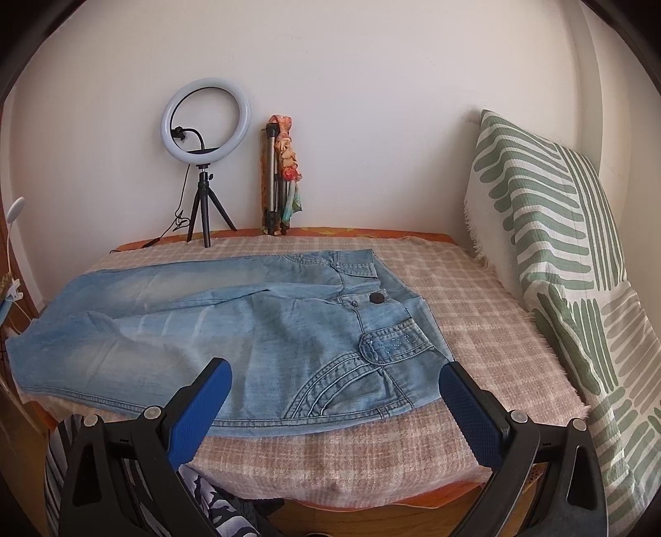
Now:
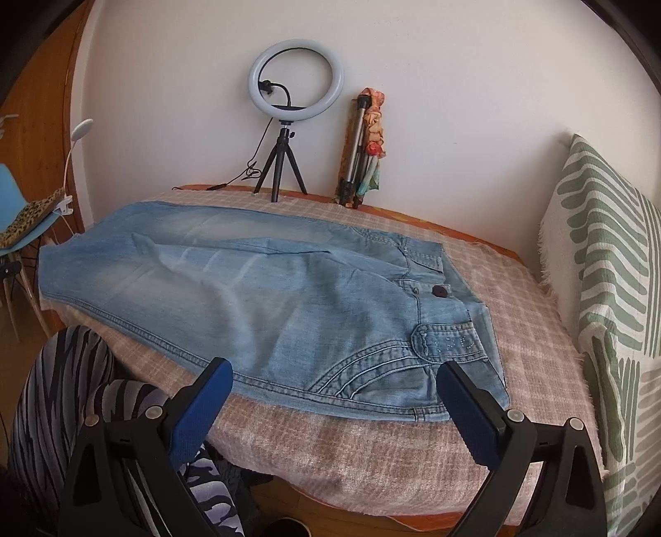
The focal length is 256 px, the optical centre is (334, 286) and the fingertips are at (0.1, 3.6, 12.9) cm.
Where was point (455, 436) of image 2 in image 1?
[422, 421]
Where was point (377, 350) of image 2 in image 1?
[332, 368]
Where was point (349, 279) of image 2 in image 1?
[291, 311]
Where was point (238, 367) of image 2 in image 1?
[220, 414]
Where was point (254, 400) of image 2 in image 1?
[242, 439]
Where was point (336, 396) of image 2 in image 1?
[308, 416]
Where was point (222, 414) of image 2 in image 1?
[221, 458]
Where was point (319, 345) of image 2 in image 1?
[281, 376]
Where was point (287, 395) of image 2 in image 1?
[268, 426]
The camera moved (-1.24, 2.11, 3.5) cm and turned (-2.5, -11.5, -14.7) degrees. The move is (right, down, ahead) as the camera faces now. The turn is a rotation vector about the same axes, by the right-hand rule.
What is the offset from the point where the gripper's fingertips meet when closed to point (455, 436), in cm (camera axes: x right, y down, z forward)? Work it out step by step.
Same point in image 1: (422, 421)
Lens distortion: too large to triangulate
Depth by eye ~ 20.0 cm
Right of the camera ~ 12.0 cm
Down from the camera ~ 14.9 cm
From the fingertips = (right, down, depth) - fingertips = (12.0, 14.9, 20.0) - (0.1, 3.6, 12.9) = (11.9, 11.3, 7.1) cm
Is that point where the fingertips would close? no
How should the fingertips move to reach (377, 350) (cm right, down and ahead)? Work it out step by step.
Same point in image 1: (332, 368)
Lens distortion: too large to triangulate
Depth by eye ~ 26.7 cm
Right of the camera ~ 4.7 cm
Down from the camera ~ 6.9 cm
From the fingertips = (right, down, depth) - fingertips = (4.7, 6.9, 26.7) - (0.1, 3.6, 12.9) = (4.6, 3.3, 13.8) cm
Is that point where the fingertips would close? no
